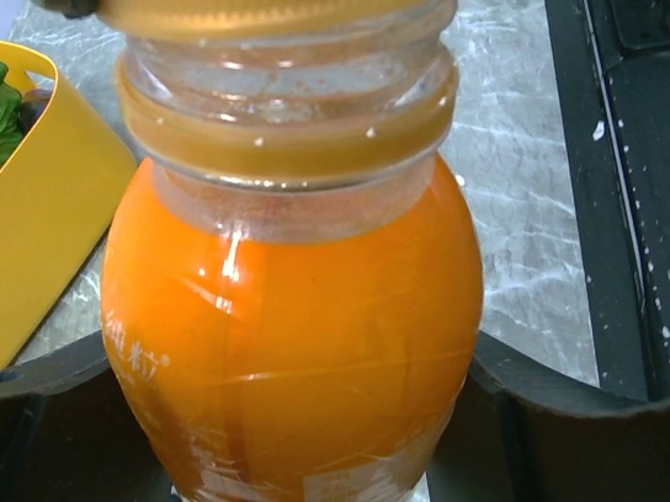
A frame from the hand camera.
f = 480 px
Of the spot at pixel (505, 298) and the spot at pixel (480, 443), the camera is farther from the spot at pixel (505, 298).
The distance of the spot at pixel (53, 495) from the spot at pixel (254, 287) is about 4.3 cm.
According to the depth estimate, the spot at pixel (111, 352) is 7.0 cm from the camera.
